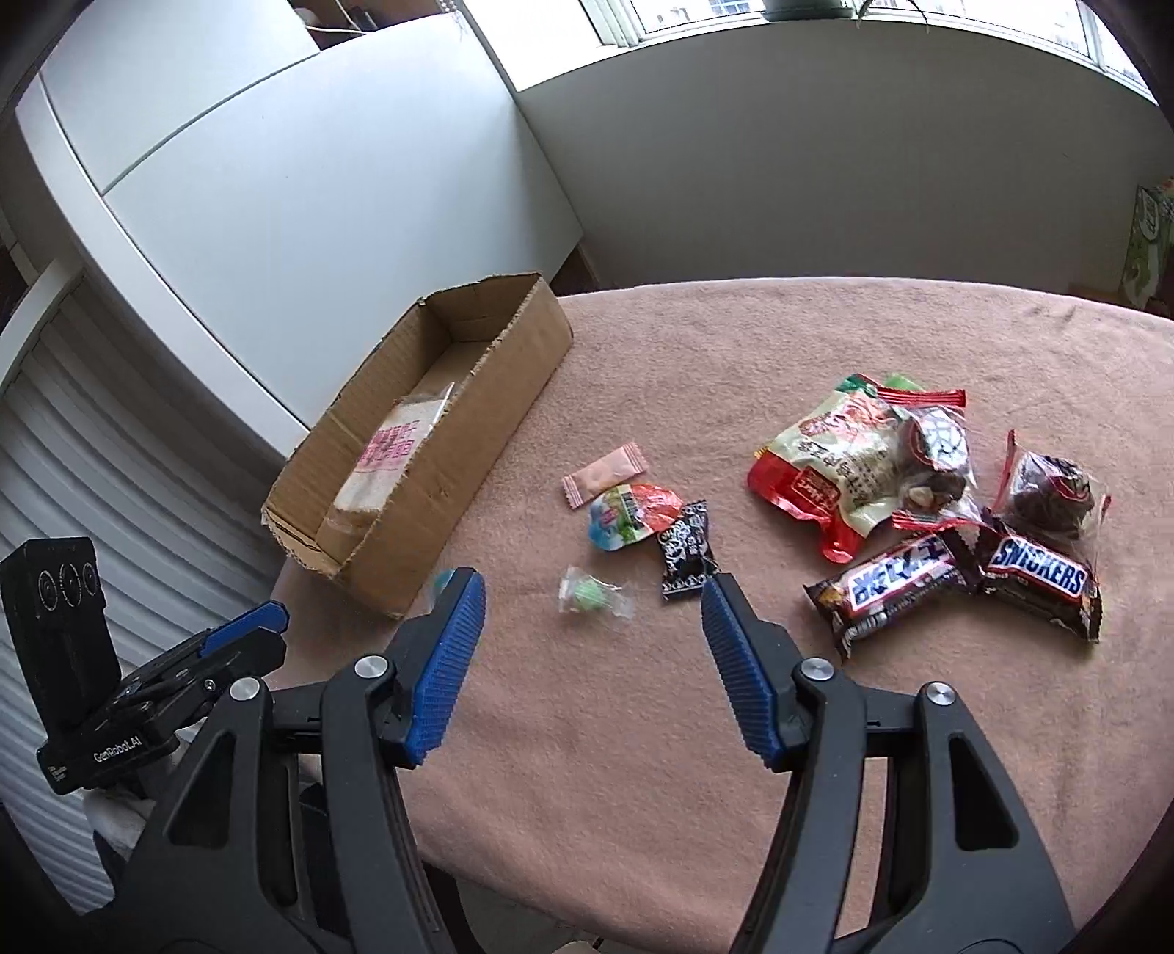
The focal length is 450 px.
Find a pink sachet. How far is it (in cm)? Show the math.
Position in the image: (606, 474)
Opposite edges: (565, 495), (641, 455)
Size in the image = sqrt((641 - 565)^2 + (495 - 455)^2) = 86 px
True size ≈ 5.1 cm
Depth = focal length * true size / size in the image = 450 * 5.1 / 86 = 26.7 cm
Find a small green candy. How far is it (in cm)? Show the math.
Position in the image: (591, 595)
Opposite edges: (559, 588), (625, 594)
Size in the image = sqrt((625 - 559)^2 + (594 - 588)^2) = 66 px
True size ≈ 3.3 cm
Depth = focal length * true size / size in the image = 450 * 3.3 / 66 = 22.5 cm
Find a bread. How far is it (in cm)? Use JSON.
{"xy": [382, 470], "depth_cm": 28.7}
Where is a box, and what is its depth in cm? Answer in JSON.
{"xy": [470, 448], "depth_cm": 28.3}
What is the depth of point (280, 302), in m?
0.352
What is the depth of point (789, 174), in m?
0.560
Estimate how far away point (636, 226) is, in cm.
75.7
